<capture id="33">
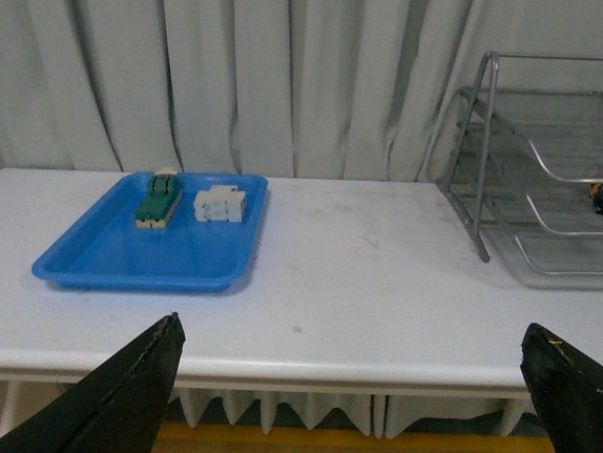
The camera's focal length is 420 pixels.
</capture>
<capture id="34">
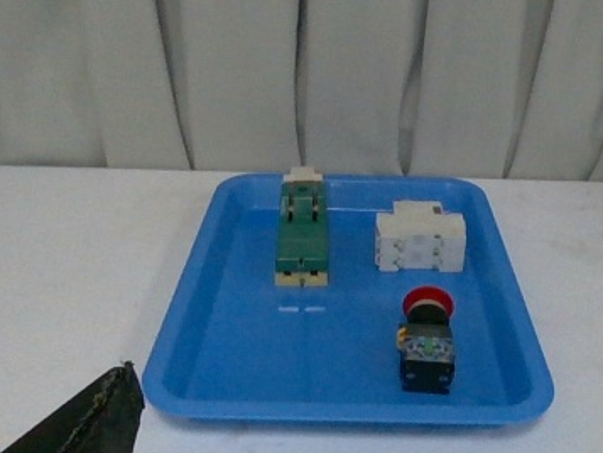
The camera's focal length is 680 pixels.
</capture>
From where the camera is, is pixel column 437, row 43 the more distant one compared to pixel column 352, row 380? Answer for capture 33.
Yes.
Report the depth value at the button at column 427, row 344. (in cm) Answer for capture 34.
Estimated at 45.9 cm.
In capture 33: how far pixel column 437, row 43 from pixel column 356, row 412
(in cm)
Approximately 83.3 cm.
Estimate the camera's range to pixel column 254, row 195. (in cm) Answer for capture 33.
It's 73.8 cm away.
